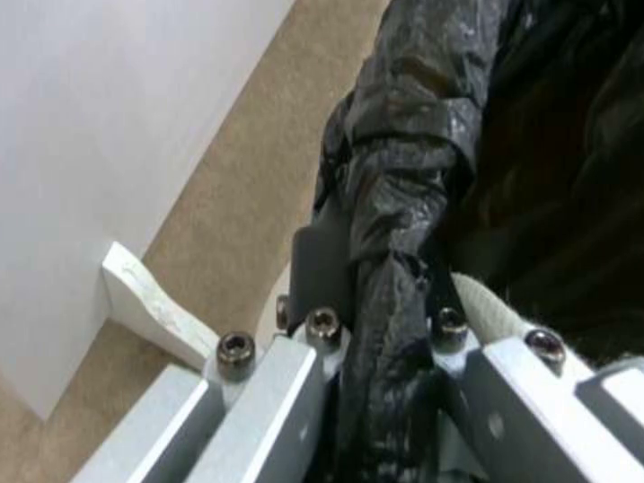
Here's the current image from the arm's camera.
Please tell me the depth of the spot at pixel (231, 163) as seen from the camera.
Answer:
0.612 metres
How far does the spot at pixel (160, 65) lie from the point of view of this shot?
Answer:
0.384 metres
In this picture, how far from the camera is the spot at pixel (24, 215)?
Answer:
0.282 metres
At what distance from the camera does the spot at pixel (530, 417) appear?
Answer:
0.073 metres
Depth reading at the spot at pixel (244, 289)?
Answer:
0.558 metres
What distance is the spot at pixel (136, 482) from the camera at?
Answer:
0.067 metres
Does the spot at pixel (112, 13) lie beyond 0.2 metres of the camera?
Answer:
Yes
